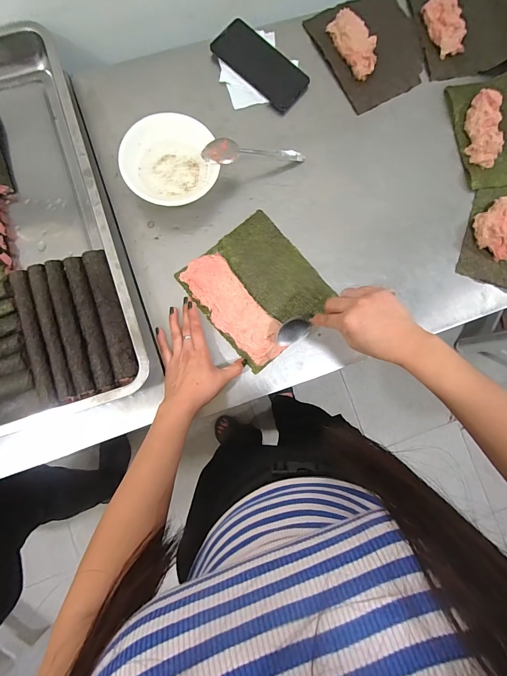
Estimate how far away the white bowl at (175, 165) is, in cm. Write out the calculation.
Opposite edges: (118, 166), (220, 166)
Real span parallel to the image plane ≈ 15.8 cm
Span in the image = 220 - 118 = 102 px
Focal length ≈ 310 px
Distance = focal length × real span / span in the image = 310 × 15.8 / 102 = 48.0 cm
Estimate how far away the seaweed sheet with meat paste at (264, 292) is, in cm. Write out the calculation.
Opposite edges: (195, 258), (279, 356)
Real span parallel to the image plane ≈ 20.2 cm
Span in the image = √((279 - 195)² + (356 - 258)²) = 129 px
Distance = focal length × real span / span in the image = 310 × 20.2 / 129 = 48.5 cm
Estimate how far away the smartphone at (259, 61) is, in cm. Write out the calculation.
Opposite edges: (222, 31), (298, 99)
Real span parallel to the image plane ≈ 17.4 cm
Span in the image = √((298 - 222)² + (99 - 31)²) = 102 px
Distance = focal length × real span / span in the image = 310 × 17.4 / 102 = 52.9 cm
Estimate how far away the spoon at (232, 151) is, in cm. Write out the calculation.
Opposite edges: (200, 154), (302, 154)
Real span parallel to the image plane ≈ 16.3 cm
Span in the image = 302 - 200 = 102 px
Distance = focal length × real span / span in the image = 310 × 16.3 / 102 = 49.5 cm
